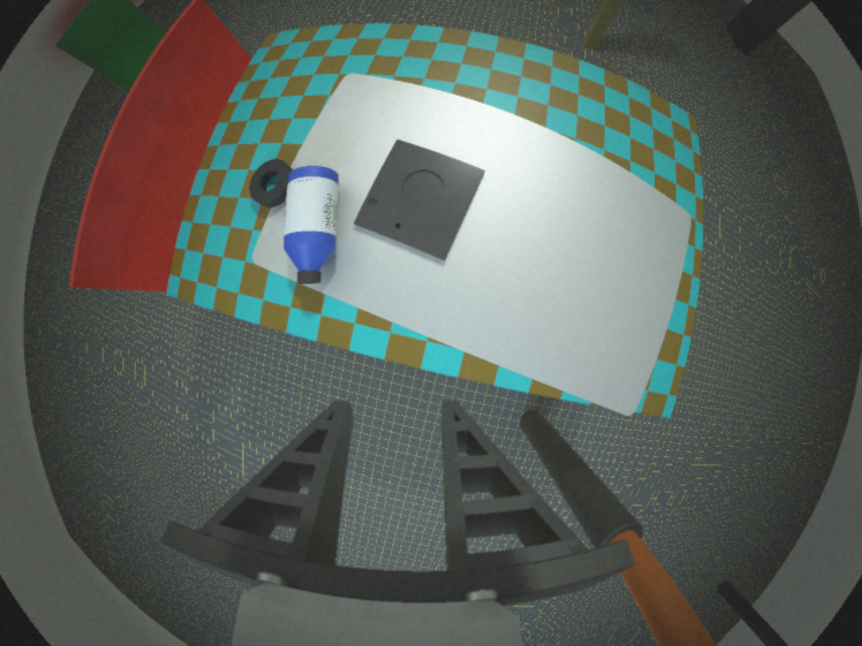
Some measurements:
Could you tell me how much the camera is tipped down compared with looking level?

86 deg

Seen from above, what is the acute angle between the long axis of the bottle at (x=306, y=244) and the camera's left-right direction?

89 deg

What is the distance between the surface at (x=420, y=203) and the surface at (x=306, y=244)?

14.9 centimeters

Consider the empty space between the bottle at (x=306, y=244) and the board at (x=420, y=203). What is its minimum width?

2.2 centimeters

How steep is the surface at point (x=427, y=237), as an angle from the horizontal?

0 deg

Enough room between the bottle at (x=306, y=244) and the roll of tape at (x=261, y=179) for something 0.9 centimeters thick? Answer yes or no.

yes

